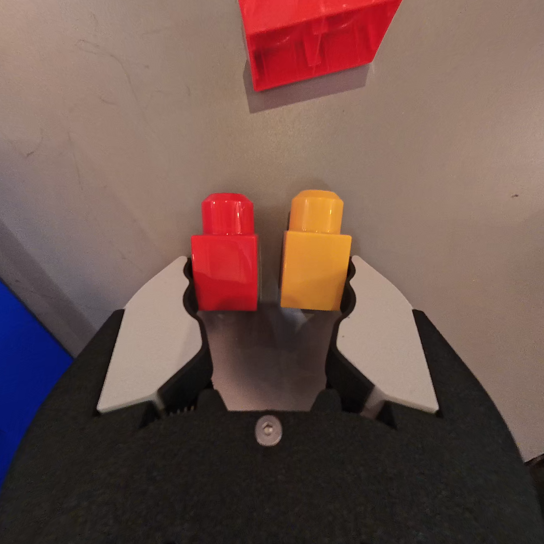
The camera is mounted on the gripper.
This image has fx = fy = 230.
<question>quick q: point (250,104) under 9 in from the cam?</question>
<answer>yes</answer>
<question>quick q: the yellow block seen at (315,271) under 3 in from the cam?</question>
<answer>no</answer>
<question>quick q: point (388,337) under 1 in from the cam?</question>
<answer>no</answer>
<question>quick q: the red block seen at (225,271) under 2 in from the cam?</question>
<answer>no</answer>
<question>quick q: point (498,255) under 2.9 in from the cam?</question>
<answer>no</answer>
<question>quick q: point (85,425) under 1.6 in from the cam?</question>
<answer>no</answer>
